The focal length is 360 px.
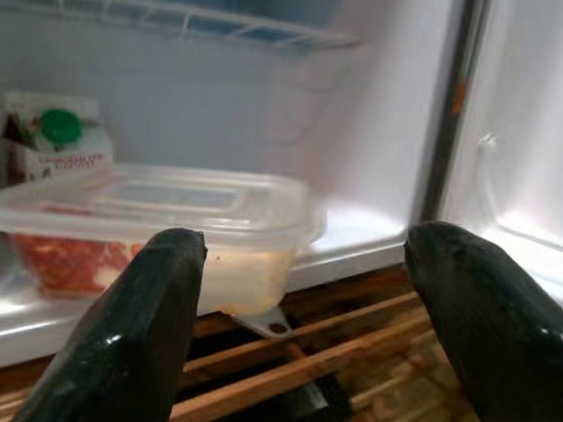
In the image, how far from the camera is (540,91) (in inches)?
9.91

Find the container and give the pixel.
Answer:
(158, 229)

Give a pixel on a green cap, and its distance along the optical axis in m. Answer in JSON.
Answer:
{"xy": [57, 131], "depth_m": 0.284}

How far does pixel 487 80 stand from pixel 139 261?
24.9cm

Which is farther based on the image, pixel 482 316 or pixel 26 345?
pixel 26 345

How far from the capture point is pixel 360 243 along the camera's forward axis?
1.097 feet

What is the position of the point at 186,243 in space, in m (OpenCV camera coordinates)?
(-0.023, 0.008, 0.084)

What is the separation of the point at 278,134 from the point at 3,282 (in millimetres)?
338

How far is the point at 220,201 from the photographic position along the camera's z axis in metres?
0.26

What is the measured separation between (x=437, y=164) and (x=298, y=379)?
229 millimetres

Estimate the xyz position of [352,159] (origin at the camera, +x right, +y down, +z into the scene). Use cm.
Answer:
(8.3, -5.8, 41.9)

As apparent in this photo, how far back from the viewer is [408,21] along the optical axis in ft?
1.11

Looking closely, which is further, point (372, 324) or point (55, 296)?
point (372, 324)

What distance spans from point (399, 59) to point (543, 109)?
14.3cm

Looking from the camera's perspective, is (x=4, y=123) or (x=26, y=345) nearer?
(x=26, y=345)

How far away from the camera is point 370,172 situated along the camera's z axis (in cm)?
39.9

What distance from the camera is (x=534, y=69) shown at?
245 millimetres

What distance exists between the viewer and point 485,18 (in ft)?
0.93

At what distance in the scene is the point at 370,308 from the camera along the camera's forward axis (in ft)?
1.03
